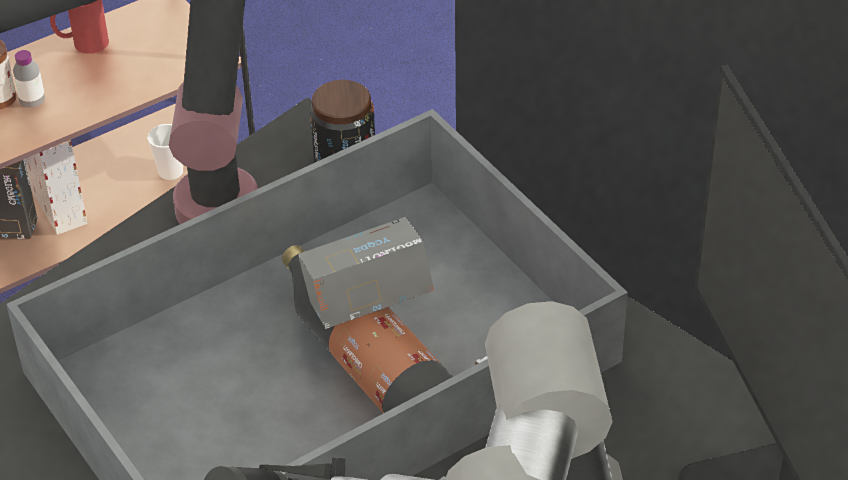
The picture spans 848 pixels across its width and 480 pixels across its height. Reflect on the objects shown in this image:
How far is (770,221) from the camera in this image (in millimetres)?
1912

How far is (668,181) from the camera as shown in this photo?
269.0 centimetres

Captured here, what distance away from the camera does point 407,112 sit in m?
3.966

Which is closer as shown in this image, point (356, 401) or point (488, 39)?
point (356, 401)

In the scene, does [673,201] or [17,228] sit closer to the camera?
[673,201]

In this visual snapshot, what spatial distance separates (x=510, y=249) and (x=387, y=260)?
0.256m

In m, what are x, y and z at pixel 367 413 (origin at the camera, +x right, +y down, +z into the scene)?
(-0.066, 0.204, 2.220)

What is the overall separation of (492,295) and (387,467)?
1.070 ft

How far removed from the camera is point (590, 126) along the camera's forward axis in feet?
9.018

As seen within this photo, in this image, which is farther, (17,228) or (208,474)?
(17,228)

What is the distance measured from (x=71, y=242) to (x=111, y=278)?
1.465 m

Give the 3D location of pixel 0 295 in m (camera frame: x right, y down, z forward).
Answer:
(-0.808, 0.106, 3.607)

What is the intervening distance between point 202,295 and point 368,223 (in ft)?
0.788

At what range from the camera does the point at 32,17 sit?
7.053ft

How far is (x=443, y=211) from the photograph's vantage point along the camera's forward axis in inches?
96.95

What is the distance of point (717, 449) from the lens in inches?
85.66

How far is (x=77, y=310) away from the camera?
88.84 inches
